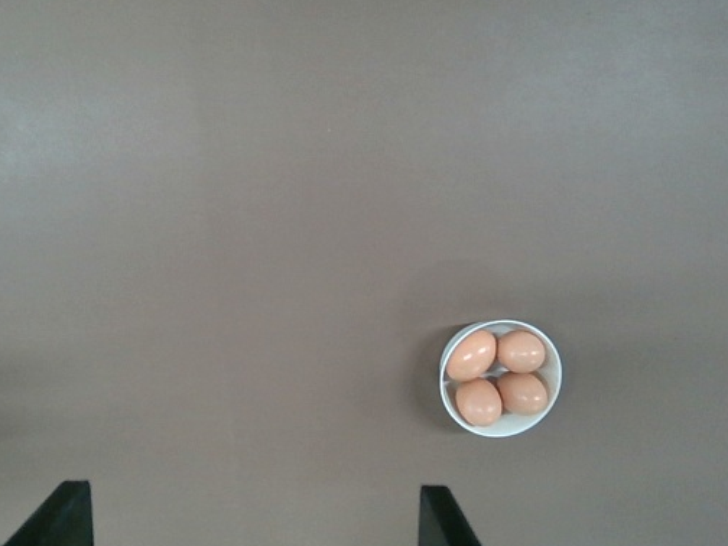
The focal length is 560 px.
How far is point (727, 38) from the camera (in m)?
0.528
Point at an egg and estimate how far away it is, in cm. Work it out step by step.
Pixel: (471, 358)
Edge pixels: (452, 377), (493, 335)
Size in pixels = √((493 - 452)² + (377 - 335)²) = 59 px
Real size ≈ 5.8 cm
Depth = focal length · real size / size in pixels = 560 · 5.8 / 59 = 55.1 cm
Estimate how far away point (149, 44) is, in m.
0.527
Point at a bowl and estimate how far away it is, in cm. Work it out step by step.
Pixel: (510, 423)
Edge pixels: (439, 378), (561, 378)
Size in pixels = 561 - 439 = 122 px
Real size ≈ 11.5 cm
Depth = focal length · real size / size in pixels = 560 · 11.5 / 122 = 52.8 cm
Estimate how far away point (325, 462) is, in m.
0.600
